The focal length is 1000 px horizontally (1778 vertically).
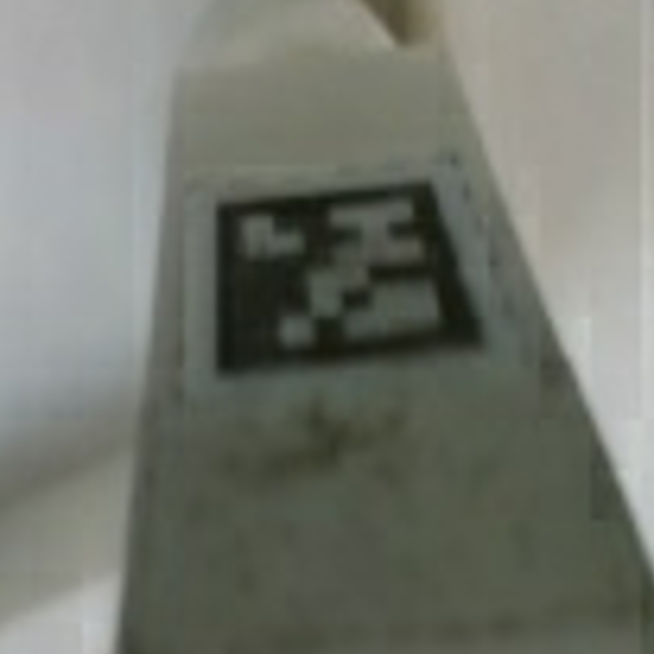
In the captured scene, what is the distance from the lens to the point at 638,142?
126 mm

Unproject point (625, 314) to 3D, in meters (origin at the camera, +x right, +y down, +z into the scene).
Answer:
(0.038, -0.001, 0.129)

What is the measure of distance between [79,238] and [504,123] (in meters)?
0.062

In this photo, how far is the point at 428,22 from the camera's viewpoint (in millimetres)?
128

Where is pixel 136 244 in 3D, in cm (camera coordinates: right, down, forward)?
(-2.8, -0.7, 14.5)

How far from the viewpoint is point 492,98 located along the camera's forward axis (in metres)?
0.123

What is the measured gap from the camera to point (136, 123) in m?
0.143

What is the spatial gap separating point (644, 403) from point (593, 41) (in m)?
0.028

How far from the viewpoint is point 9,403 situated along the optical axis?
146 mm

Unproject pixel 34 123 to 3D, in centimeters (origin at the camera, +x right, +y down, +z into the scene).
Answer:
(-4.1, -1.6, 14.1)

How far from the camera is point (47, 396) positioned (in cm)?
14.7

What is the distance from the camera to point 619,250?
128 millimetres

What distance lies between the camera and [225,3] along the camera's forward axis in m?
0.140

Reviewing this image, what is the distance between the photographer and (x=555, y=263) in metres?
0.127
